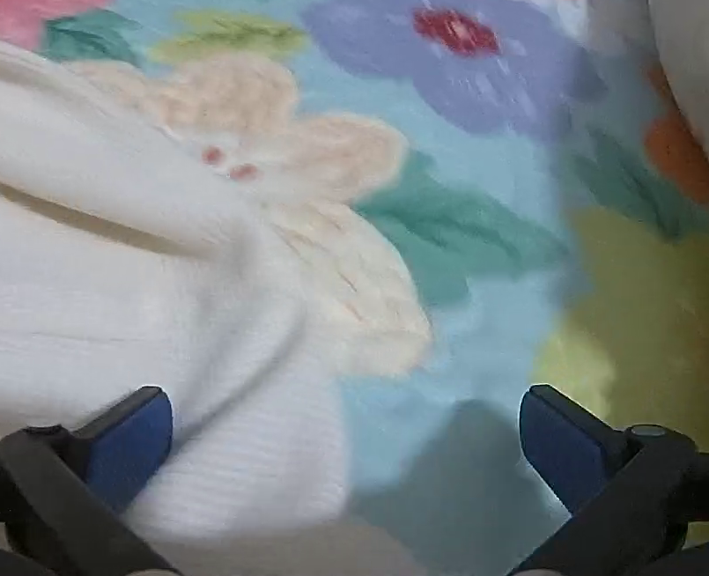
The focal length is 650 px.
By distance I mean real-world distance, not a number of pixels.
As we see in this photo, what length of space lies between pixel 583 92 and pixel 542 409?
220mm

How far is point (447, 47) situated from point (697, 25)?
0.399 feet

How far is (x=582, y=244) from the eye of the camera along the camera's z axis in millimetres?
219

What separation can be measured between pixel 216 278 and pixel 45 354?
0.045 metres

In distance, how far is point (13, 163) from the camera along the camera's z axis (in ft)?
0.502

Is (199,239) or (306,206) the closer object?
(199,239)

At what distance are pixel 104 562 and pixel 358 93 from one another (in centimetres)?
22.6

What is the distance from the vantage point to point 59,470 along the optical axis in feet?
0.261

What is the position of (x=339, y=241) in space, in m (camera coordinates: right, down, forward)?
(-0.005, -0.014, 0.201)

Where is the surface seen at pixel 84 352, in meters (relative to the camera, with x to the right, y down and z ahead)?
(-0.059, 0.015, 0.137)

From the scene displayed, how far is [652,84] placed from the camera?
32.0cm

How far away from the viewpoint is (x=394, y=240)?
20.5cm

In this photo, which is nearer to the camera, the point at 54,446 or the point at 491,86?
the point at 54,446

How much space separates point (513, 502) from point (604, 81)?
0.793ft

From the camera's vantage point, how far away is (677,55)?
27.4 centimetres

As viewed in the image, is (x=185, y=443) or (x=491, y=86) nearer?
(x=185, y=443)

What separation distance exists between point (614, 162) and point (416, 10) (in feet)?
0.456

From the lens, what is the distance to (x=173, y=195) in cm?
15.5

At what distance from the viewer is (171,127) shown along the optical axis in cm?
22.5

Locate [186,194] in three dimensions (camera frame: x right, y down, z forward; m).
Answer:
(-0.041, -0.023, 0.157)

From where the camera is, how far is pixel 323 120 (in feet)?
0.794

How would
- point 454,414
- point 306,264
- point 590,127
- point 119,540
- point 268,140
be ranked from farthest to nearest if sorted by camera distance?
point 590,127
point 268,140
point 306,264
point 454,414
point 119,540

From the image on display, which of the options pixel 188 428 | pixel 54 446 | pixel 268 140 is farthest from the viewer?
pixel 268 140
